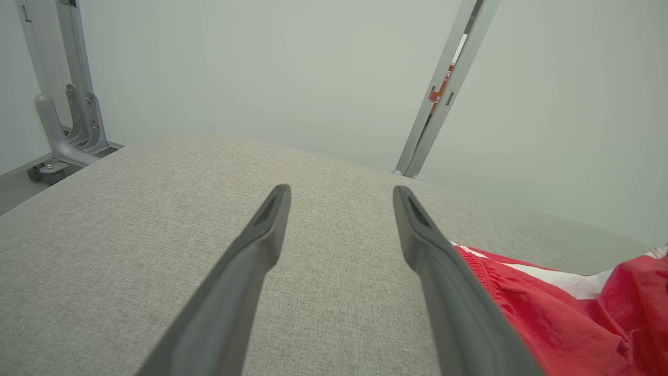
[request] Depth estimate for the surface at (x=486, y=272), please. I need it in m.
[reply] The surface at (x=486, y=272) sits about 0.233 m away.
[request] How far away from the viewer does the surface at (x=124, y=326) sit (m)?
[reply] The surface at (x=124, y=326) sits about 0.174 m away.
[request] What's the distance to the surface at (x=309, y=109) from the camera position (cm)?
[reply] Roughly 72.8 cm.
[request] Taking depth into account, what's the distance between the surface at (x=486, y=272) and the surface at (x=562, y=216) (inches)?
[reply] Around 33.5 in.
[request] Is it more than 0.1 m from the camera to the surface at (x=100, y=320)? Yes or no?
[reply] Yes.
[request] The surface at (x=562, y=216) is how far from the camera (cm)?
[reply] Close to 81.7 cm.
